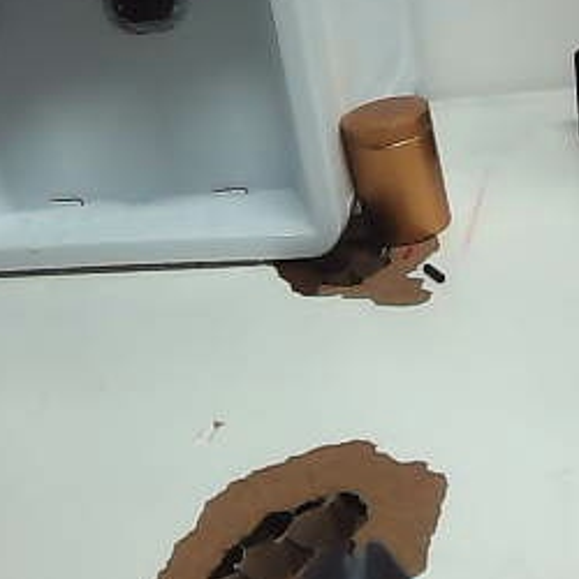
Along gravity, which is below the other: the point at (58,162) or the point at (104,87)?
The point at (58,162) is lower.
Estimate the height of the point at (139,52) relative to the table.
Its height is 112 mm.
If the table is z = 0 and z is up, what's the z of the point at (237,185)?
Its height is 26 mm.
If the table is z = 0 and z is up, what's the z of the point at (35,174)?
It's 42 mm up.
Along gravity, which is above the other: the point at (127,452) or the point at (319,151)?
The point at (319,151) is higher.
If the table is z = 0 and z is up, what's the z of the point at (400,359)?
It's 0 mm up.
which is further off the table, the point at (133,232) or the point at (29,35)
The point at (29,35) is higher.
